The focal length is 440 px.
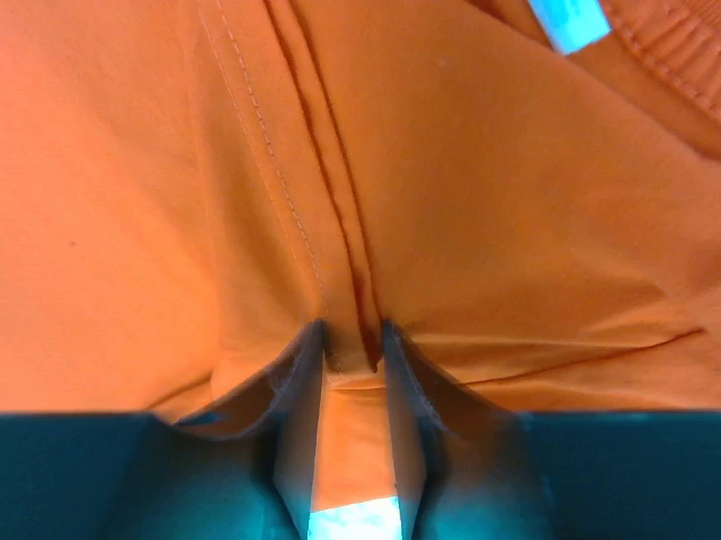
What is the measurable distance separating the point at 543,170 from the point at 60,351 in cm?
24.5

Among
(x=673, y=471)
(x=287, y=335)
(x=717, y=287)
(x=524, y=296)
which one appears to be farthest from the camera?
(x=287, y=335)

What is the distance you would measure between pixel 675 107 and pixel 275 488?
0.356ft

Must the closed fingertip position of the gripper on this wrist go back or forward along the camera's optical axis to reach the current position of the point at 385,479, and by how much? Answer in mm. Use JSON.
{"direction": "forward", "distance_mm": 43}

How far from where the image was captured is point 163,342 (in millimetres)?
197

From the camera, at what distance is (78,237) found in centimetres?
18.1

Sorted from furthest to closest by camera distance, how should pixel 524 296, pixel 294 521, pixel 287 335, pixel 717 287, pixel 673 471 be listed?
pixel 287 335 > pixel 524 296 > pixel 717 287 > pixel 294 521 > pixel 673 471

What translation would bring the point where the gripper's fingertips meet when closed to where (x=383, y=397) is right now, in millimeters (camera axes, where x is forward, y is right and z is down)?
(20, 12, 28)

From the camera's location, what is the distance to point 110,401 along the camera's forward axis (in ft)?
0.776

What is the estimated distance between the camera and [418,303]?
5.50 inches

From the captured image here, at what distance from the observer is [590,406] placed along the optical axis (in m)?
0.138

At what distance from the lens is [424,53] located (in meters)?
0.104

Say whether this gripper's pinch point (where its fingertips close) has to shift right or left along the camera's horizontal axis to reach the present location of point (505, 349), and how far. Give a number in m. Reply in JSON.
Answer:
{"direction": "right", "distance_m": 0.049}

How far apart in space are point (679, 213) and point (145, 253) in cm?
17.4

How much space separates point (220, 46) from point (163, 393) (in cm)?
16.7

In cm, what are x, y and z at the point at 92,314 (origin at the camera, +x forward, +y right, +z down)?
(20.3, -12.4, 2.0)

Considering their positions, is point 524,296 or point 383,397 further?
point 383,397

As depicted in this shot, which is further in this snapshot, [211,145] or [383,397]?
[383,397]

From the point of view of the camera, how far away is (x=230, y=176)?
13.6cm

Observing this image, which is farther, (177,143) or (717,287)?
(177,143)

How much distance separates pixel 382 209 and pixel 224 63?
0.059m

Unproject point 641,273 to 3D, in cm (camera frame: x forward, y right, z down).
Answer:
(11.2, 7.3, 0.1)

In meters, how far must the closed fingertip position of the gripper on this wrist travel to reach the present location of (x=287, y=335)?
0.024

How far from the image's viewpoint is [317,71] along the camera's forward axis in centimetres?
11.6

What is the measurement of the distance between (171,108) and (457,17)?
0.297 feet

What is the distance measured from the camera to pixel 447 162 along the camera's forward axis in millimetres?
116

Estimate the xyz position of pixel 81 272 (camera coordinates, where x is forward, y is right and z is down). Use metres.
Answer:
(0.191, -0.121, 0.001)
